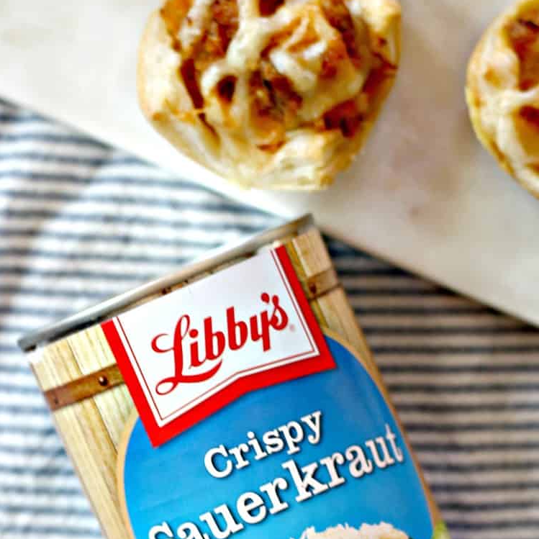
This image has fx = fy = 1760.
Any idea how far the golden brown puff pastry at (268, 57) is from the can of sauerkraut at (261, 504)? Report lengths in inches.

roughly 4.4 inches

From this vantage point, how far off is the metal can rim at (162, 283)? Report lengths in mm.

That's 393 millimeters.

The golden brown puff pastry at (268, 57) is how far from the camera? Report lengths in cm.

I'd estimate 43.3 centimeters.

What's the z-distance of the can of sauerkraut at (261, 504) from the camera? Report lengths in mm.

Around 396 millimeters.

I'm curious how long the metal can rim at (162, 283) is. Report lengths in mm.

around 72 millimeters

